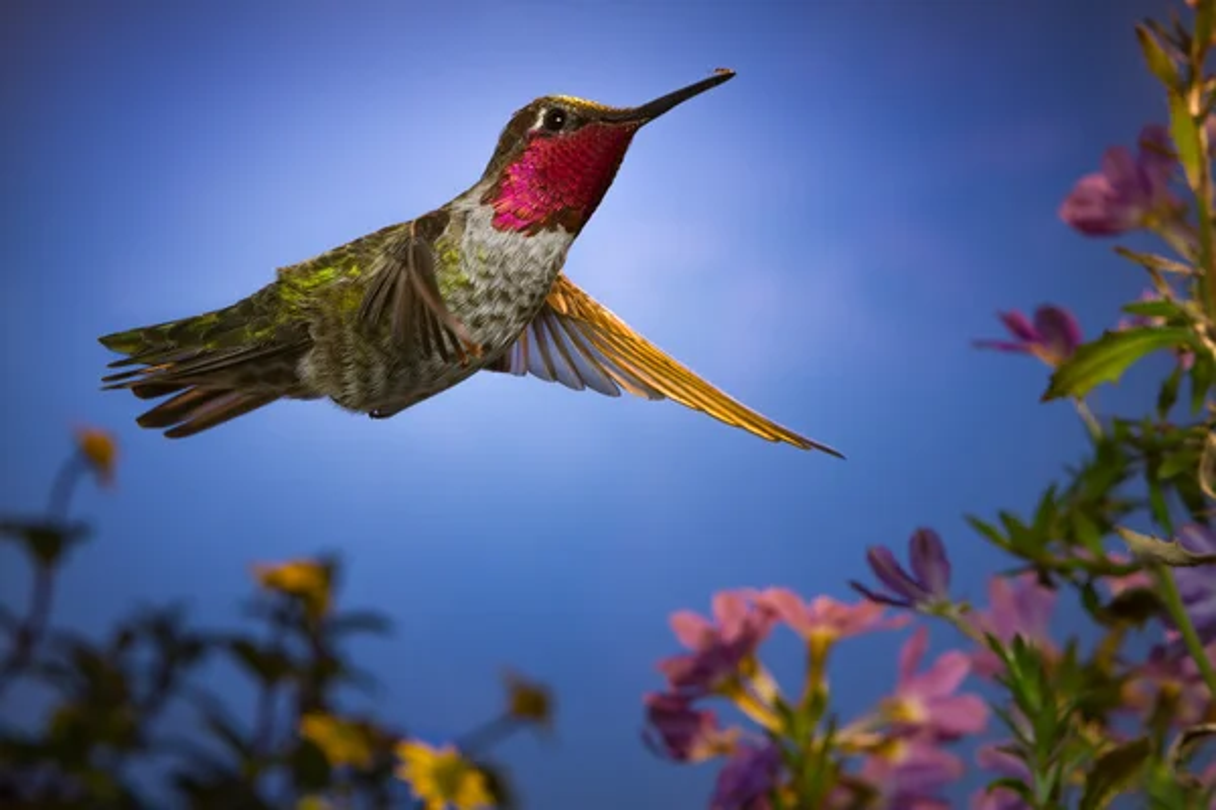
Prompt: Does the gap between the lens and the purple flower seen at <827, 616> exceed 0.1 m?
Response: yes

Prompt: Give the 3D distance separating the purple flower seen at <827, 616> and the green leaf seen at <1109, 359>.
Response: about 0.075 m

Prompt: Range to point <538, 150>?
Response: about 0.226 m

Prompt: Which of point <570, 195> and point <1056, 533> is at the greater distance from the camera?
Response: point <1056, 533>

Prompt: What depth would a depth sensor at the camera report for the green leaf seen at <1109, 359>?
Response: about 0.239 m

